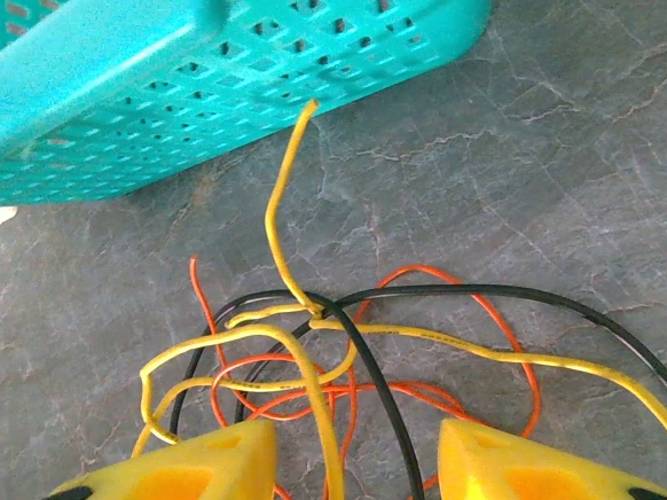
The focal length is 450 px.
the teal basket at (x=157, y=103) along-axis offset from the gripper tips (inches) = 2
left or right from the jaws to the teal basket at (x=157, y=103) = left
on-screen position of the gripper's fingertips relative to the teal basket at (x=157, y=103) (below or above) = below
